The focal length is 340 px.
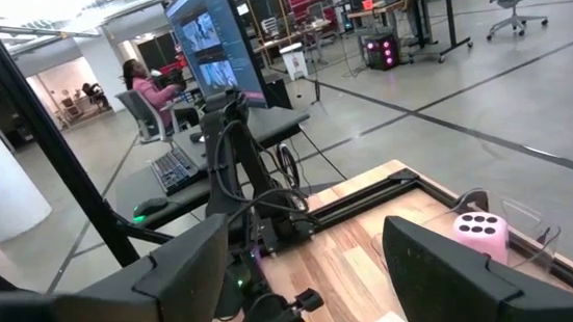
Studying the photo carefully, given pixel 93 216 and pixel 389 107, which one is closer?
pixel 93 216

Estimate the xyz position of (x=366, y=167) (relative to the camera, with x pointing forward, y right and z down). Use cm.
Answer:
(282.0, 65.8, 5.8)

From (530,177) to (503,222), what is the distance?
1901 mm

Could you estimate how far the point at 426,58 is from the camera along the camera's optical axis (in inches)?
198.32

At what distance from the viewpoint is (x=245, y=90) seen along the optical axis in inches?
44.77

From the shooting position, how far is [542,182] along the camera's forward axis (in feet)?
6.705

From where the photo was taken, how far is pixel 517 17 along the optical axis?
15.201ft

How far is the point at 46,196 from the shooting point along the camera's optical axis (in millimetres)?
4535

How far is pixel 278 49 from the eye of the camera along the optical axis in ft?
19.274

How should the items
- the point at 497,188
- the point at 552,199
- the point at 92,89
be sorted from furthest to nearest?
the point at 92,89
the point at 497,188
the point at 552,199

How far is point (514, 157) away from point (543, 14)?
4.016 meters

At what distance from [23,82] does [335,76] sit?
17.138ft

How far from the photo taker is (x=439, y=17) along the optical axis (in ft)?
19.118

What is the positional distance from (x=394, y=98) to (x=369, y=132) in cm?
84.5

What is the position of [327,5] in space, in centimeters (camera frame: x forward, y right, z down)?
(575.5, 67.6, -259.8)

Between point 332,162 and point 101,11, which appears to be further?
point 101,11

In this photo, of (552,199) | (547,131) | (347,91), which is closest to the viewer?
(552,199)

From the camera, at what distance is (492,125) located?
9.190 ft

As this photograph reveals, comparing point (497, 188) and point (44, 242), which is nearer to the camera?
point (497, 188)

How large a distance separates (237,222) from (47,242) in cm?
370.5

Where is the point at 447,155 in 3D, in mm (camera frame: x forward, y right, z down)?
(2617, 1226, -42)

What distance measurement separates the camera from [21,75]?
595mm

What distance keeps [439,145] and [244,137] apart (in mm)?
2473
